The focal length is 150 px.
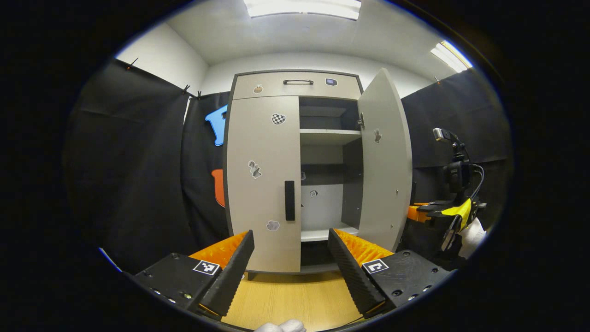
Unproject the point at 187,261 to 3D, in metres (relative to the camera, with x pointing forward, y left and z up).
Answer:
(0.060, 0.071, -0.071)

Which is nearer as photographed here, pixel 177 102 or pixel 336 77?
pixel 336 77

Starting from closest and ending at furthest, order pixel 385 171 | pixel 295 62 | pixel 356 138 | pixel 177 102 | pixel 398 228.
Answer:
pixel 398 228 → pixel 385 171 → pixel 356 138 → pixel 177 102 → pixel 295 62

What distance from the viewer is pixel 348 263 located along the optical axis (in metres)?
0.08

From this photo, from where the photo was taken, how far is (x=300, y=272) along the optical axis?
19.40 inches

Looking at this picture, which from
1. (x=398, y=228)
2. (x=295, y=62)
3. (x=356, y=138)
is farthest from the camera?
(x=295, y=62)

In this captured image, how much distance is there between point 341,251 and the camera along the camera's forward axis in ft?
0.34

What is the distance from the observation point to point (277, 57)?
1.25 metres

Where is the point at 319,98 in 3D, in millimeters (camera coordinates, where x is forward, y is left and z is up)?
(494, -99, 299)

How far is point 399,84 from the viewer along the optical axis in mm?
1109

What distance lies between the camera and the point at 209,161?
0.86 m

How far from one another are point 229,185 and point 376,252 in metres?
0.47

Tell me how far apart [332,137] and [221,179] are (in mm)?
713

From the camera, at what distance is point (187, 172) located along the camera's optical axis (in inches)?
32.29

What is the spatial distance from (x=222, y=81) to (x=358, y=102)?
1.54 m

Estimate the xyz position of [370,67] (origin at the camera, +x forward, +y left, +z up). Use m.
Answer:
(1.271, -0.999, 1.485)

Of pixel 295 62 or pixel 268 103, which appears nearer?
pixel 268 103

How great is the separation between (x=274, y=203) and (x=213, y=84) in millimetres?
1688

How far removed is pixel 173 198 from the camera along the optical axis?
2.274 feet

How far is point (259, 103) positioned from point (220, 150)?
0.56 meters

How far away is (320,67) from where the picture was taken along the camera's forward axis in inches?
48.58

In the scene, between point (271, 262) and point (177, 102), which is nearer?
point (271, 262)

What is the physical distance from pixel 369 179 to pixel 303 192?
37.7 centimetres
